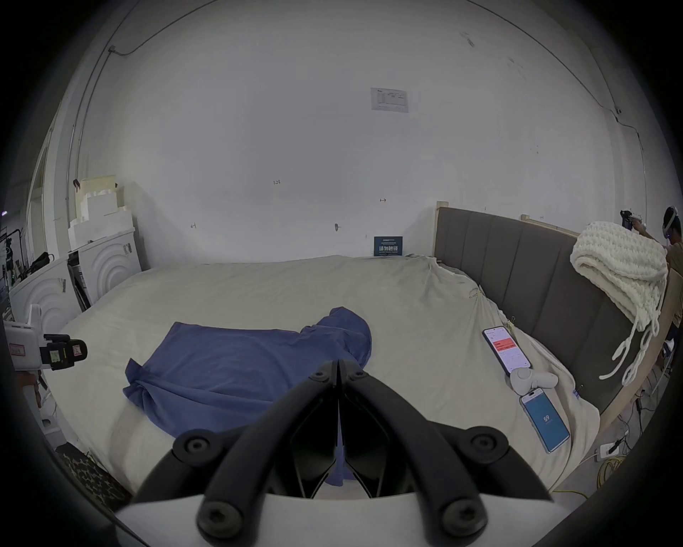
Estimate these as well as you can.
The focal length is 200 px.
From where the picture was taken, the surface at (468, 192) is about one hundred seven centimetres away.
The depth at the surface at (408, 381) is thirty-six centimetres.
The surface at (353, 356) is at a depth of forty-one centimetres.
The distance separating the surface at (468, 192) and the surface at (225, 319) is roughly one hundred forty-six centimetres.
The extra depth of the surface at (208, 124) over the surface at (492, 291) is thirty centimetres.
The surface at (353, 356) and the surface at (240, 328) are thirty-four centimetres apart.
